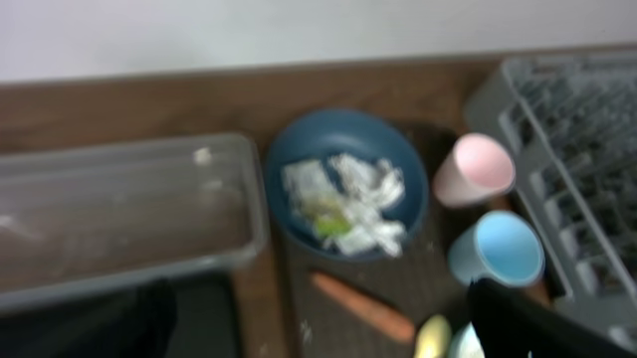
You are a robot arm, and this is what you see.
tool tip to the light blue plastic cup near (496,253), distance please The gap is 36.6 centimeters.
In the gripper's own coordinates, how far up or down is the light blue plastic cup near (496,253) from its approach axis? It's 17.8 centimeters down in the gripper's frame.
